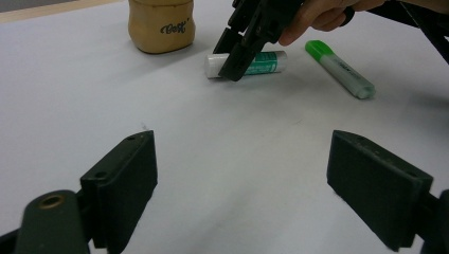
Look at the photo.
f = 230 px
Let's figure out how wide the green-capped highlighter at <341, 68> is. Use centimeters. 2.3 centimeters
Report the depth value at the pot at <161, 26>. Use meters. 0.265 meters
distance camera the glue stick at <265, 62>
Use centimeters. 26.7 centimeters
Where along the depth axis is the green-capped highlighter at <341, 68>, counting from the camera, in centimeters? 28.6 centimeters
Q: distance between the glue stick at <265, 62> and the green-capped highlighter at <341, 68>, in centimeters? 10.1 centimeters
